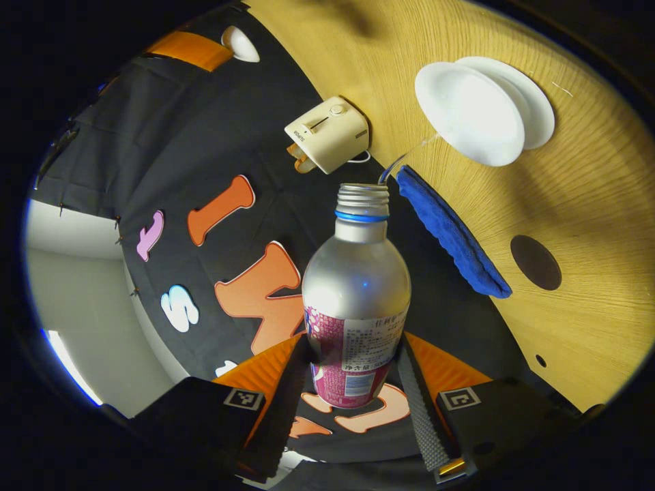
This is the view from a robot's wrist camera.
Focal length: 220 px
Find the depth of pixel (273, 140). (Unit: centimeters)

Maybe 59.6 cm.

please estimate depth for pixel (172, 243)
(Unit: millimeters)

Approximately 739 mm.

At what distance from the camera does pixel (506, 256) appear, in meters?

I'd estimate 0.247 m.

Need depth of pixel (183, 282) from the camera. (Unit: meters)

Close to 0.734 m.

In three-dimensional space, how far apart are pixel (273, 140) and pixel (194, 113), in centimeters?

Around 36.5 cm.

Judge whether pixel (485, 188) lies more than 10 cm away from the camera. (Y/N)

Y

